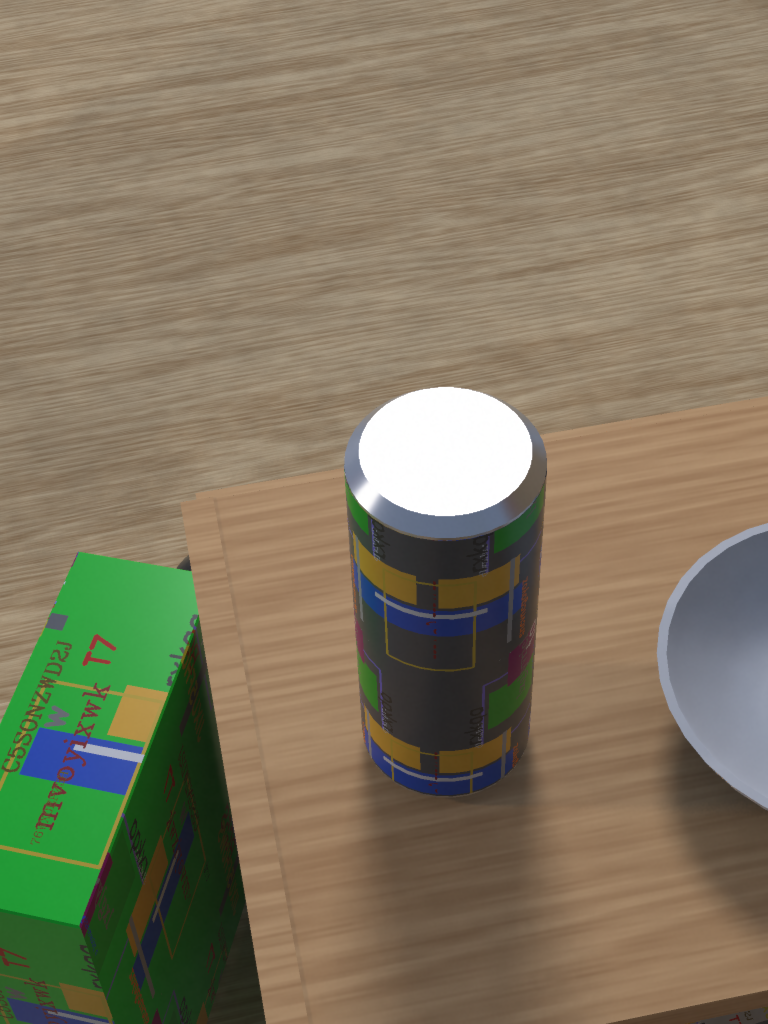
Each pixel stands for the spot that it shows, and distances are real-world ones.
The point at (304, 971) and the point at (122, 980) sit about 173 mm from each other.
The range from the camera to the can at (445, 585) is 444 mm.
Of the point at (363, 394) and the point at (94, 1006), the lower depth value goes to the point at (94, 1006).
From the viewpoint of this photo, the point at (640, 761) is 536 mm away.
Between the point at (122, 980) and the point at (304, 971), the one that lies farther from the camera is the point at (122, 980).
